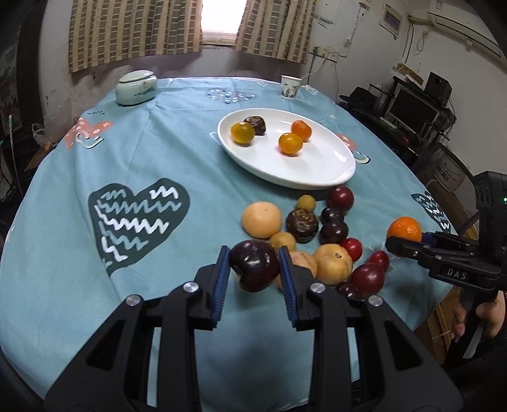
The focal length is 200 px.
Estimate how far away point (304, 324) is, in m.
0.065
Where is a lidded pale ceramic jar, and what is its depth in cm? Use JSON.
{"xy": [136, 87], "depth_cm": 39.4}
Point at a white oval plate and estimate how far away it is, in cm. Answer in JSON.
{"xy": [317, 171], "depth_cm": 31.9}
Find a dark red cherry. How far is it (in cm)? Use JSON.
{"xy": [253, 269], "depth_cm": 10.4}
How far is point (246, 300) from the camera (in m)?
0.164
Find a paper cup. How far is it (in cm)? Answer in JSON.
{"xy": [290, 87], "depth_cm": 57.4}
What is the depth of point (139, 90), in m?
0.404
